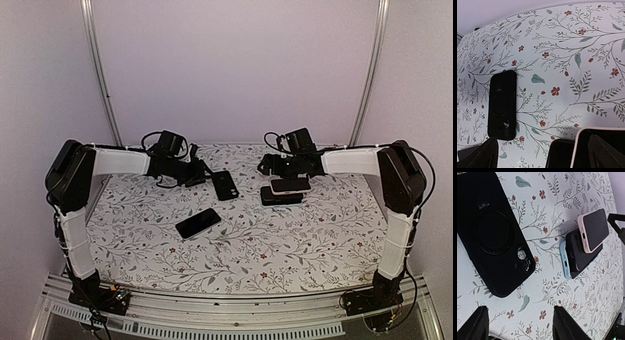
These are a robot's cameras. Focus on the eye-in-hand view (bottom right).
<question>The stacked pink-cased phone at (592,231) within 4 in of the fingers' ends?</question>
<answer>No.</answer>
